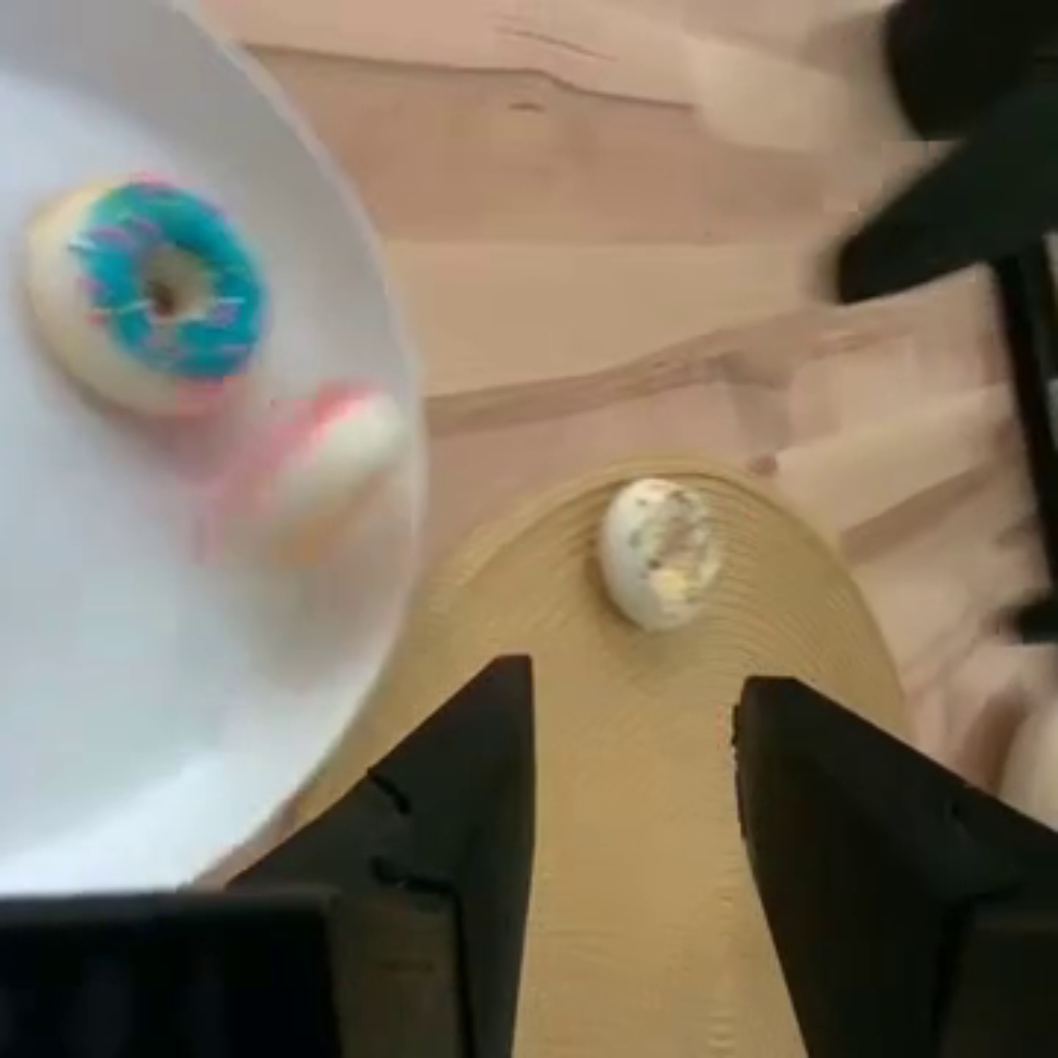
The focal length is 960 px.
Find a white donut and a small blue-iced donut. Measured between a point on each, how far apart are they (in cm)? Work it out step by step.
White donut: pixel (659, 548), depth ~ 30.3 cm
Small blue-iced donut: pixel (145, 283), depth ~ 19.0 cm
Difference in the image plane ~ 12.7 cm
Depth difference = 30.3 - 19.0 = 11.3 cm
Total distance = sqrt(difference in the image plane**2 + depth difference**2) = sqrt(12.7**2 + 11.3**2) = 17.0 cm
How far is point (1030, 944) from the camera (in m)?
0.052
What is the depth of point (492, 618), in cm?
27.3
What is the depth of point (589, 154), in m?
0.331
